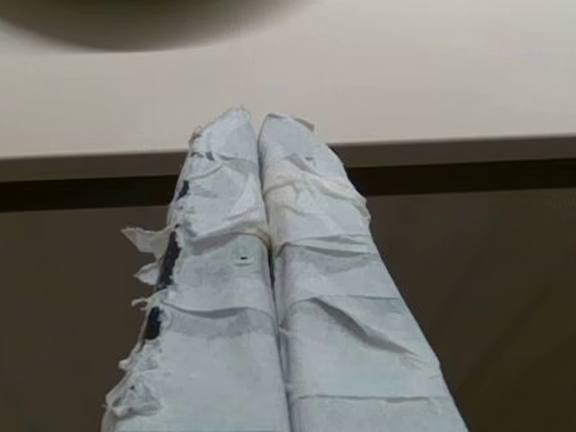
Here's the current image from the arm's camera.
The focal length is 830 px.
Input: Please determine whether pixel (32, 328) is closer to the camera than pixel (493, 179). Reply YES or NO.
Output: NO
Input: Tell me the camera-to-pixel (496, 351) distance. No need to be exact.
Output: 47 centimeters
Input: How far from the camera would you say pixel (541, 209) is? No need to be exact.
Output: 33 centimeters
